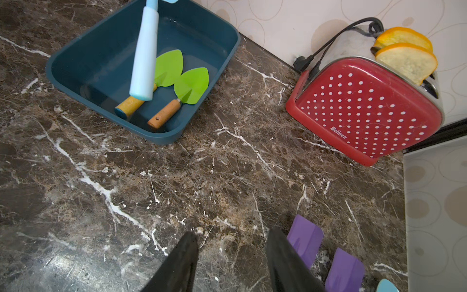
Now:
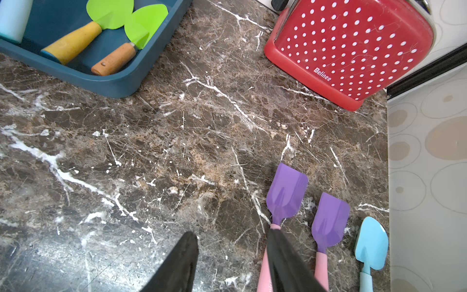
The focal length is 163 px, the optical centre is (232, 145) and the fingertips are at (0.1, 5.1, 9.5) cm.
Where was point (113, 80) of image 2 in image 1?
[166, 137]
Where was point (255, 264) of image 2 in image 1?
out of view
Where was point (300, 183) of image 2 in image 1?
[315, 235]
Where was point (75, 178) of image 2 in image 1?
[122, 211]
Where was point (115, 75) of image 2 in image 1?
[169, 133]
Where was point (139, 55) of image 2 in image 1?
[185, 110]
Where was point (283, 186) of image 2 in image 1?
[298, 236]
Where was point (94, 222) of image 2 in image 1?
[133, 253]
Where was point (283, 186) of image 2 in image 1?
[299, 236]
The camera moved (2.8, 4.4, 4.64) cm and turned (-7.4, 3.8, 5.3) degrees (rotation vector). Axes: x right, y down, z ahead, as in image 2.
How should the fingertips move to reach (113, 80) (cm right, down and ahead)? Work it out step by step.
Match in image 1: (166, 137)
Lens distortion: small, but non-square pixels can throw off triangulation
Depth by eye ≈ 21.7 cm
Right of the camera ≈ -15.9 cm
Down from the camera ≈ -8.0 cm
Offset = (right, down, depth) - fingertips = (-15.9, -8.0, 21.7) - (0.1, 5.1, 9.5) = (-16.0, -13.1, 12.2) cm
Would closing now pinch that exact spot? no
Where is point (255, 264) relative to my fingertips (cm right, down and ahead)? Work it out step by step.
Match in image 1: out of view, so can't triangulate
Depth by eye ≈ 27.1 cm
Right of the camera ≈ 3.8 cm
Down from the camera ≈ 18.4 cm
Offset = (right, down, depth) - fingertips = (3.8, 18.4, 27.1) - (0.1, 5.1, 9.5) = (3.7, 13.3, 17.6) cm
Would closing now pinch that exact spot? no
